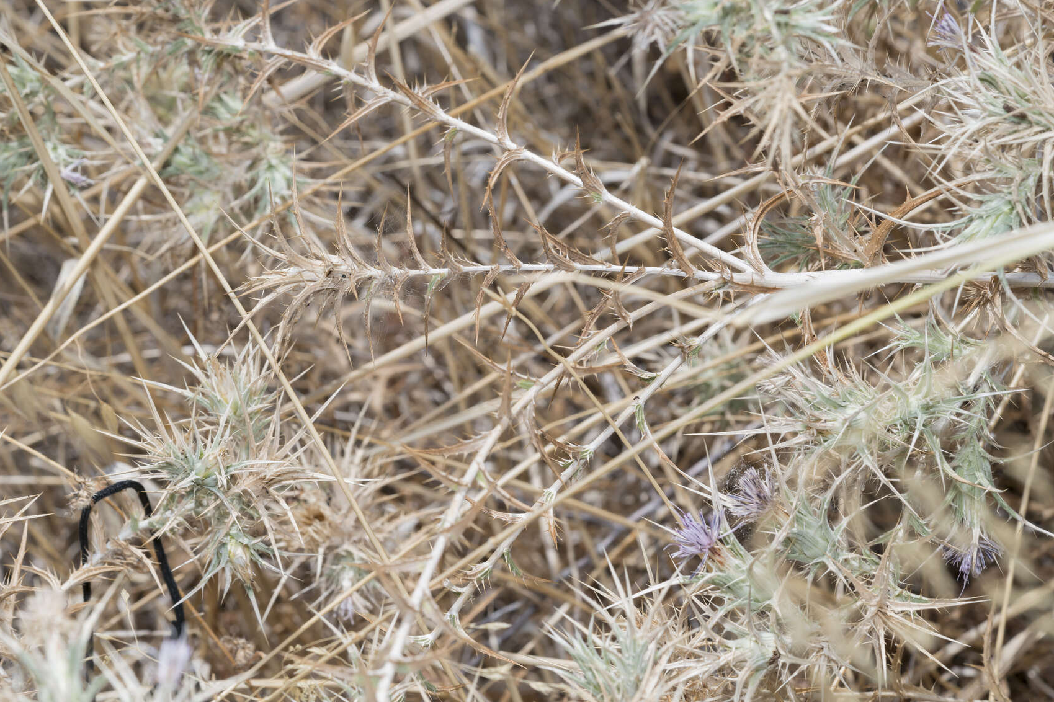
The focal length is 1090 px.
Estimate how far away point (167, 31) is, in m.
0.669
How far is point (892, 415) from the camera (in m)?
0.541
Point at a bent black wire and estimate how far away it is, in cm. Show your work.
Position in the image: (153, 539)
Edges: (105, 488), (174, 639)
Size in the image = √((174 - 105)² + (639 - 488)²) = 166 px
Physical size ≈ 9.0 cm
Distance from the camera = focal length × physical size / size in the image = 1090 × 9.0 / 166 = 59.1 cm
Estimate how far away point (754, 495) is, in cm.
55.6
